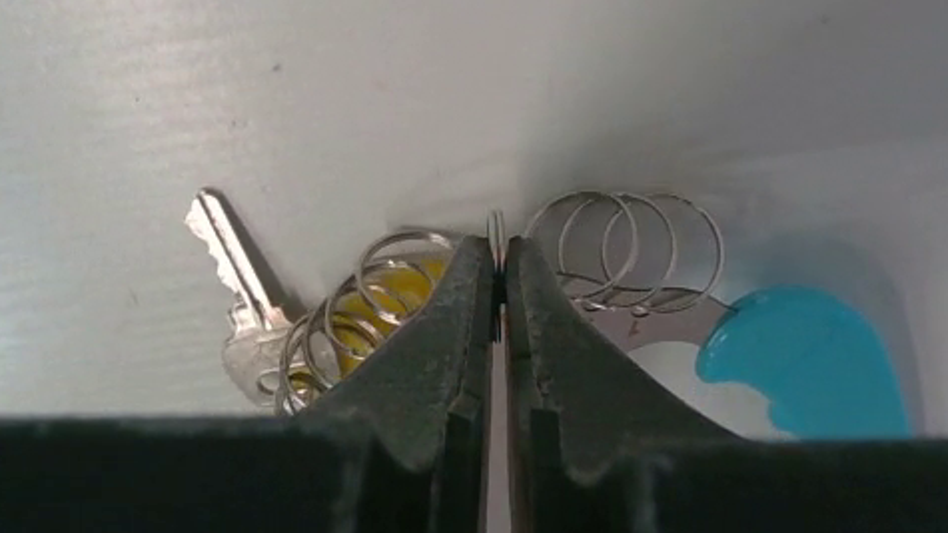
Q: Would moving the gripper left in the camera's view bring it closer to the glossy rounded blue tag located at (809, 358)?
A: No.
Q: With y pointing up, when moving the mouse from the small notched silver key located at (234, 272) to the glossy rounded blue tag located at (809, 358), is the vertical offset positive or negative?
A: Negative.
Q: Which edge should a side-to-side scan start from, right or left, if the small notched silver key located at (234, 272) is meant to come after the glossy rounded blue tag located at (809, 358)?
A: Right.
